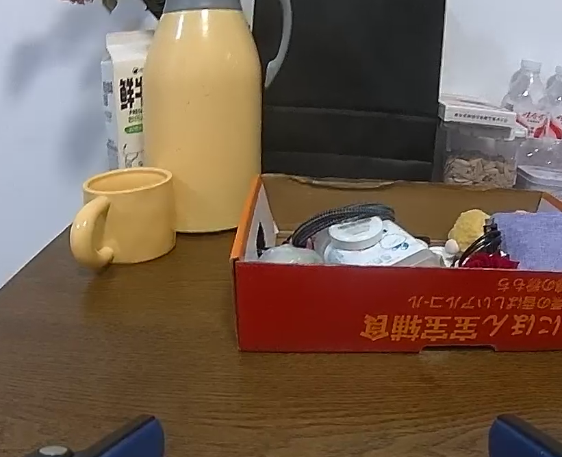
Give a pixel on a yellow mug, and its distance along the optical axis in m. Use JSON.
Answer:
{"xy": [126, 216], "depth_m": 0.486}

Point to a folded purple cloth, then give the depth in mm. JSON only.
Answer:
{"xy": [540, 240], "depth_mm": 422}

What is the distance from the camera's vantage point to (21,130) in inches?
32.79

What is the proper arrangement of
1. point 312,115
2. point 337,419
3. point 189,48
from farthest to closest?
point 312,115 → point 189,48 → point 337,419

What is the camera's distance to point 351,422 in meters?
0.29

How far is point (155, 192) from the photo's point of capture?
49.6 centimetres

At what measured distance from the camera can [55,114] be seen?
2.689ft

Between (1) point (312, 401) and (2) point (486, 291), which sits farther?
(2) point (486, 291)

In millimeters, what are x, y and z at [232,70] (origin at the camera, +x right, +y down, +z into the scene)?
(-54, -172, 537)

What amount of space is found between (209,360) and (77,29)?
66.8 cm

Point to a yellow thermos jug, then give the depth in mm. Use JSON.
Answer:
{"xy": [202, 110], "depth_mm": 537}

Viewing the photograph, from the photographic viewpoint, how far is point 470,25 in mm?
717

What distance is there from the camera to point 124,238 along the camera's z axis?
49.4 centimetres

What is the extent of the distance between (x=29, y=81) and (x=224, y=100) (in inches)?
18.87

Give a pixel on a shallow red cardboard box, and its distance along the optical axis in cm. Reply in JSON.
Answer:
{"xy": [434, 316], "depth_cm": 34.0}

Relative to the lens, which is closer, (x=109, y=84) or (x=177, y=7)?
(x=177, y=7)

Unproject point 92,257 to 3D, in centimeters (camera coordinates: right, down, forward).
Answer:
(-17.8, 2.4, 45.9)

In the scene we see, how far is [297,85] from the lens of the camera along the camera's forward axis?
2.212ft

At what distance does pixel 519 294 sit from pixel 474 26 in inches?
21.57

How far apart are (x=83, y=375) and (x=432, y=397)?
9.43 inches

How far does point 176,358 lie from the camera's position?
1.152ft
